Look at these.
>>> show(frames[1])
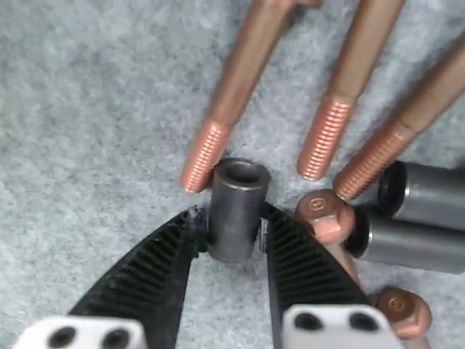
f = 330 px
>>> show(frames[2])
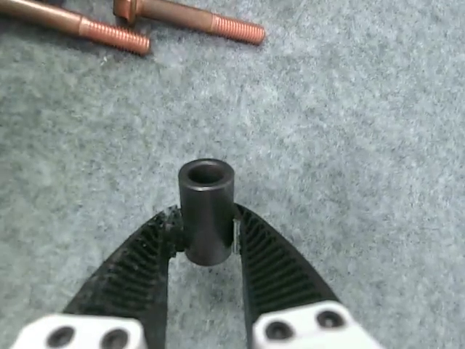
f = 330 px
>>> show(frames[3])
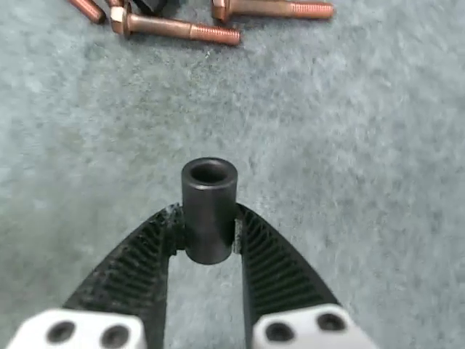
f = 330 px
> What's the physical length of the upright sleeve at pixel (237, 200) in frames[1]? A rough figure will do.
41 millimetres
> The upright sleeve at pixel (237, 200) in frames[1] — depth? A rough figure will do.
118 millimetres
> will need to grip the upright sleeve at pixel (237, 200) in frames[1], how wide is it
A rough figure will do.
20 millimetres
